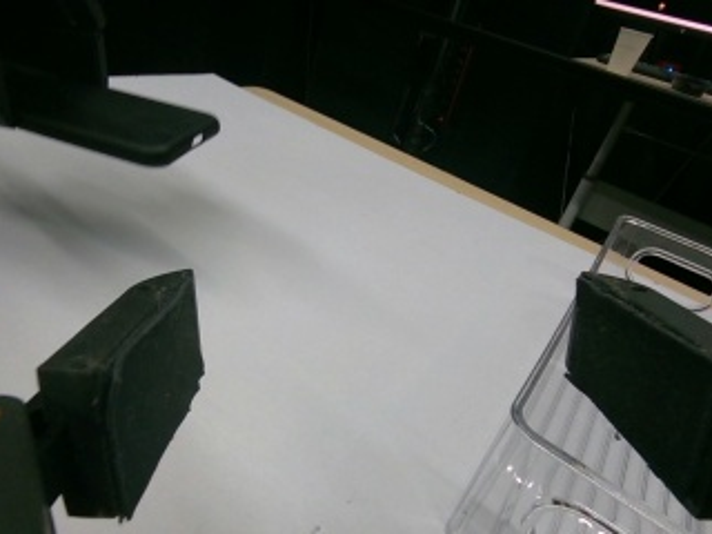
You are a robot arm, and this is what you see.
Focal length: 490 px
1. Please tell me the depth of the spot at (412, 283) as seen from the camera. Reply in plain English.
It's 34.5 centimetres away.
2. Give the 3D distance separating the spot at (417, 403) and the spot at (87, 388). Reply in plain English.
20.9 centimetres
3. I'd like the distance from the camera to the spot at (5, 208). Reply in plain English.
I'd say 30.3 centimetres.
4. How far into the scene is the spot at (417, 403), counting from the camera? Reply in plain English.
It's 25.0 centimetres away.
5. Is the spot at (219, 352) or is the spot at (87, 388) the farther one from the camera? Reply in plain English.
I think the spot at (219, 352).
